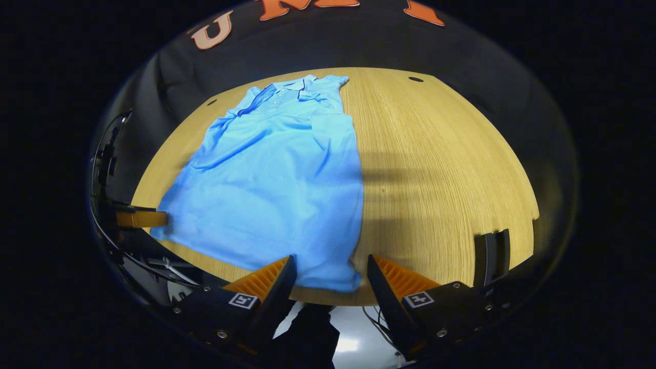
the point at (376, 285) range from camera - 10.3 cm
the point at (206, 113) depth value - 41.0 cm
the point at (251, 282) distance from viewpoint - 8.6 cm
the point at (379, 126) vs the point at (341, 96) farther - the point at (341, 96)
